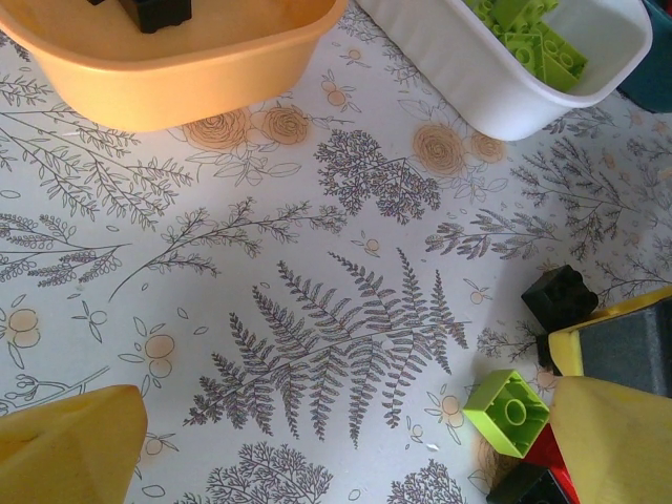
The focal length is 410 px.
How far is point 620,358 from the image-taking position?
18.4cm

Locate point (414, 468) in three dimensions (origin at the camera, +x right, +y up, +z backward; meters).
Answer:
(0.038, -0.111, -0.209)

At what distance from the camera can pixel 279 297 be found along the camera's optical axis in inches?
8.51

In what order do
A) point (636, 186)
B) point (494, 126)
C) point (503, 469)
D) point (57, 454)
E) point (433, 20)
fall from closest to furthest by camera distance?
1. point (57, 454)
2. point (503, 469)
3. point (433, 20)
4. point (494, 126)
5. point (636, 186)

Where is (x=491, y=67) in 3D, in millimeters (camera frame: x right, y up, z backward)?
(91, 110, -242)

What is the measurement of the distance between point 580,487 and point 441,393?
0.476 ft

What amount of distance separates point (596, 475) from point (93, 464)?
9.7cm

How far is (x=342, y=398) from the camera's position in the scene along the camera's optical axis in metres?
0.21

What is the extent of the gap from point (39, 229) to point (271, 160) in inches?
4.76

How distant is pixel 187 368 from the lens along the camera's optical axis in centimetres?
19.2

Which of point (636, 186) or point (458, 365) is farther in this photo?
point (636, 186)

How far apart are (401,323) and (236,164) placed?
0.13 metres

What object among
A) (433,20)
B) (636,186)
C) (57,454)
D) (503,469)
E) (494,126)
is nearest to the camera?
(57,454)

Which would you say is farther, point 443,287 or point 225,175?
point 443,287

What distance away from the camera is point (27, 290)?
18.2 centimetres

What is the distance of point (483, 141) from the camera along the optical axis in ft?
0.97

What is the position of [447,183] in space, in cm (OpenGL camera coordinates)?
(7.3, 4.7, -27.4)

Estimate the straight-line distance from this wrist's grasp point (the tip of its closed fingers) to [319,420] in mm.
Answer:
120

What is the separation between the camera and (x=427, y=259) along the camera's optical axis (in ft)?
0.82

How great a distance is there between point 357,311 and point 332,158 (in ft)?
0.31

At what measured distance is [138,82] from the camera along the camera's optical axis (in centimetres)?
16.8

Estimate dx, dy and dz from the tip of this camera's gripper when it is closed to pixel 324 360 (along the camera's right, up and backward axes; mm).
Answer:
(-9, -22, -119)

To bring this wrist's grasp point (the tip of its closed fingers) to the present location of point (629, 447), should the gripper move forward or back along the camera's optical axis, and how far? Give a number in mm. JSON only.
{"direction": "back", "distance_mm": 24}

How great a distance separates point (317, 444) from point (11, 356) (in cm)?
14.1

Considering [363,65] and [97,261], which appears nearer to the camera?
[97,261]

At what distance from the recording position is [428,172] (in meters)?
0.27

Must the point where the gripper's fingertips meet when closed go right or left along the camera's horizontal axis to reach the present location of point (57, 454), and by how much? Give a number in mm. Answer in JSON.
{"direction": "left", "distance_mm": 49}
